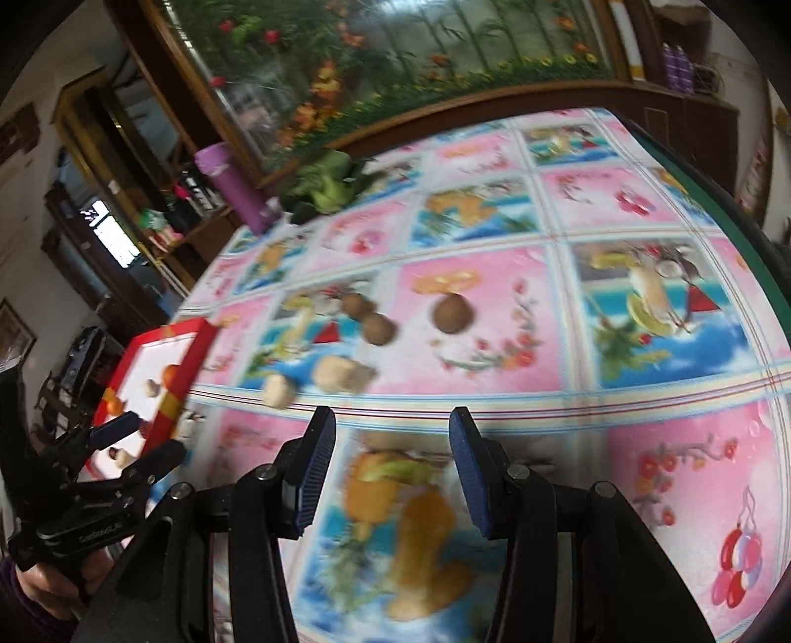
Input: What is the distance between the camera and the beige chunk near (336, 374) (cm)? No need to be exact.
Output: 19 centimetres
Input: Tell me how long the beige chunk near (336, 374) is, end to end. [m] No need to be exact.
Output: 0.04 metres
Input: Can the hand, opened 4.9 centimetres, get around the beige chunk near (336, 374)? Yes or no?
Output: Yes
